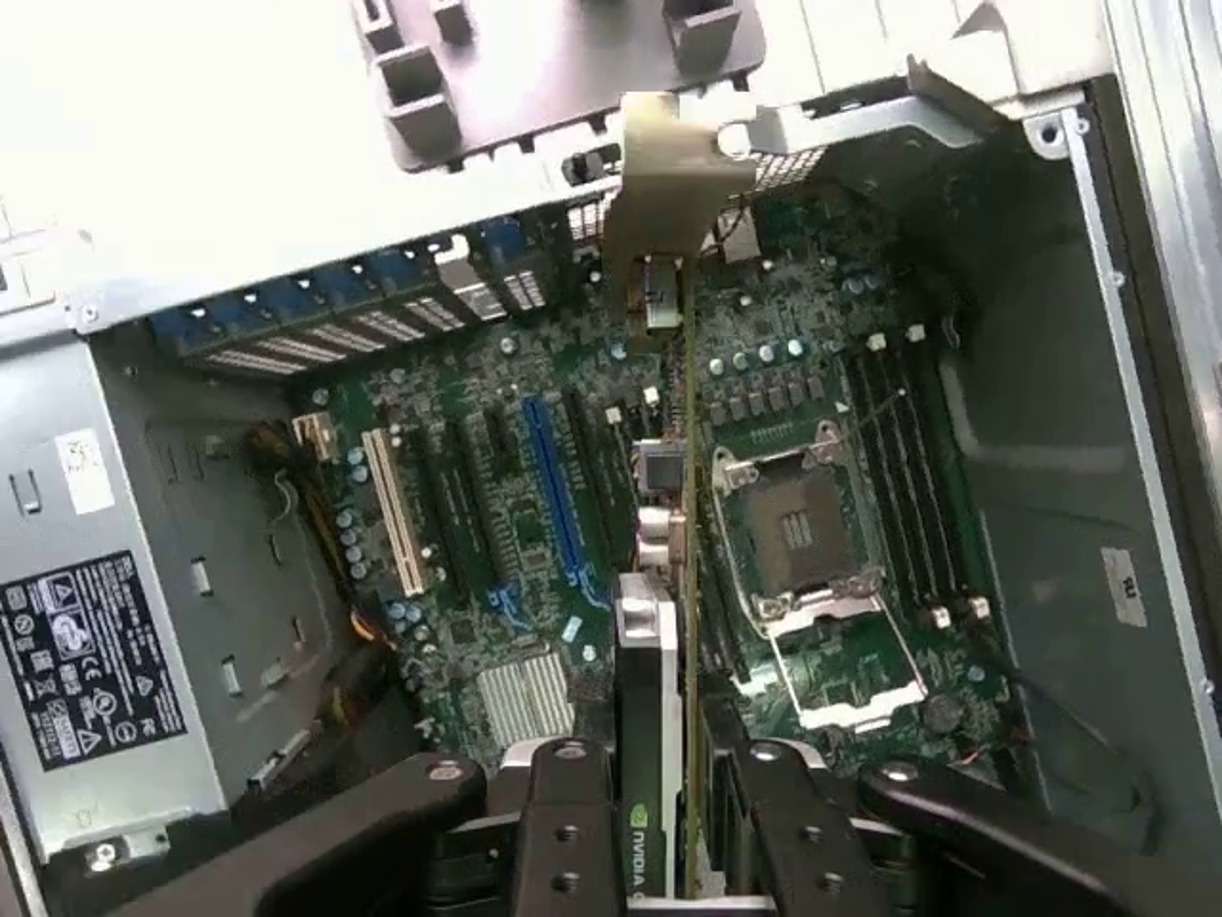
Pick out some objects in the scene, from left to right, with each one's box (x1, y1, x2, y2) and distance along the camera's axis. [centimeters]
- green motherboard: [296, 189, 1018, 774]; 38.8 cm
- dark gray plastic panel: [351, 0, 766, 172]; 39.5 cm

